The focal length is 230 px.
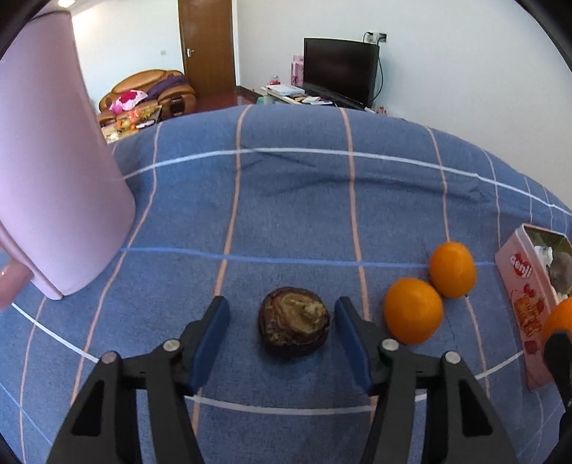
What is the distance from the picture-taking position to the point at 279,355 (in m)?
0.10

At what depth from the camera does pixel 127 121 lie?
124.5 centimetres

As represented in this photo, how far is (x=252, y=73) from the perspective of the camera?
108.20 inches

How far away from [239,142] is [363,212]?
0.374ft

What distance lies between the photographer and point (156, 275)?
133 mm

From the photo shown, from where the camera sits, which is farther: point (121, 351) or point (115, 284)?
point (115, 284)

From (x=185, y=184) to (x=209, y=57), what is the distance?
4030mm

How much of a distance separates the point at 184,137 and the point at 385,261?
0.20 m

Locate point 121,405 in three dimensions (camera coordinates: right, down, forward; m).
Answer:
(-0.052, 0.054, 0.040)

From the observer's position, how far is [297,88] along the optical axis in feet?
5.57

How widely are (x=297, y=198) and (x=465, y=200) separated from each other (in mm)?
161

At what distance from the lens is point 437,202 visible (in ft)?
0.54

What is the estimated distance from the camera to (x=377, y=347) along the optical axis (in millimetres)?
73

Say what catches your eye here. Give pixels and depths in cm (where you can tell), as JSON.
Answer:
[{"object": "blue checked cloth", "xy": [289, 198], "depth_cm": 17.0}, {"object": "tall pink kettle", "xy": [48, 177]}, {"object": "dark brown round fruit", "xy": [293, 326], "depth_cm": 9.6}]

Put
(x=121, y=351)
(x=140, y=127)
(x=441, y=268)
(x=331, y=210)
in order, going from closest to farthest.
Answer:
1. (x=121, y=351)
2. (x=441, y=268)
3. (x=331, y=210)
4. (x=140, y=127)

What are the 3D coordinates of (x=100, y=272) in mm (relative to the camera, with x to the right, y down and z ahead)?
(-148, 30, 133)

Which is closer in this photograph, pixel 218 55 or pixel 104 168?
pixel 104 168

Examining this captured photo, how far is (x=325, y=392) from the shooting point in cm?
9.1
